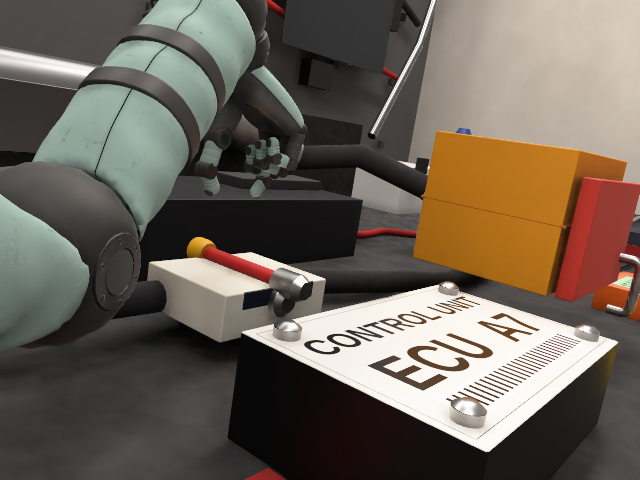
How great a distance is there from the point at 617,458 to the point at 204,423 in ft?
1.210

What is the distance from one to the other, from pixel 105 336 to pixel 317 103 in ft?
6.994

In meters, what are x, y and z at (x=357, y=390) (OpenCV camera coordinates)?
(0.024, 0.097, 0.369)

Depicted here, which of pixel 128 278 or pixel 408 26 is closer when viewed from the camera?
pixel 128 278

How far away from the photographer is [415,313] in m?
0.551

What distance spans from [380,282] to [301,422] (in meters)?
0.514

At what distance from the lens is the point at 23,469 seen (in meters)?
0.380

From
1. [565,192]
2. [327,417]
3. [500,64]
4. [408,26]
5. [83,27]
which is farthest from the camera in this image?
[500,64]

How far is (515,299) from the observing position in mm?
1048

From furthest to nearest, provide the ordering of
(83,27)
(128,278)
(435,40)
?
(435,40), (83,27), (128,278)

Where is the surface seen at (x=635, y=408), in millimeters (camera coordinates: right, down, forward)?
(350, 187, 637)

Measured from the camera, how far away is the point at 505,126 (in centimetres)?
331.3

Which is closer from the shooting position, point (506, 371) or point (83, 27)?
point (506, 371)

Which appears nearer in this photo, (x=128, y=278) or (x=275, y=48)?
(x=128, y=278)

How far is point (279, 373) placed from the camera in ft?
1.352

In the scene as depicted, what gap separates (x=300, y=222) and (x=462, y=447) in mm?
742

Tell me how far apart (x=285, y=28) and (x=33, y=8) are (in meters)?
0.885

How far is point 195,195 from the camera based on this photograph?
0.881m

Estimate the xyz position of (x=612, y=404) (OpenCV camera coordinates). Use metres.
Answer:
(0.325, 0.183, 0.639)

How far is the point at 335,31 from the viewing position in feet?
7.808

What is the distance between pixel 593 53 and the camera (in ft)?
9.847

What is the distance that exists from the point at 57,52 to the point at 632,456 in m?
1.727

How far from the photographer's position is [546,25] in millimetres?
3142
